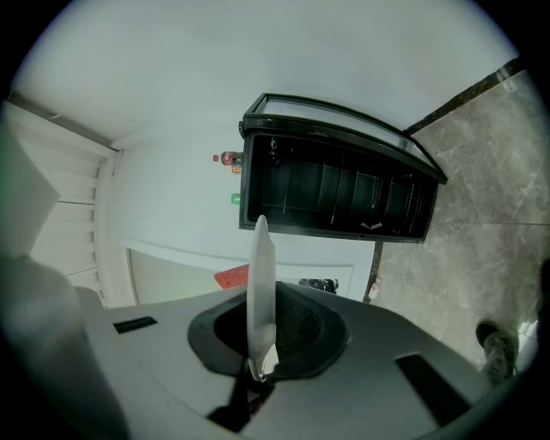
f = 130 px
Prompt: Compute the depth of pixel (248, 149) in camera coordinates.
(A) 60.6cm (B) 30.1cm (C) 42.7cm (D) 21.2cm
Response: C

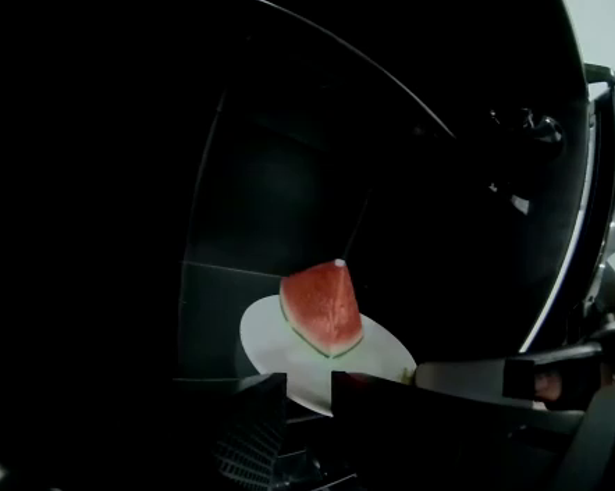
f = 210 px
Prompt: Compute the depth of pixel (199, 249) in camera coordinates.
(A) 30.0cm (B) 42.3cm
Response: A

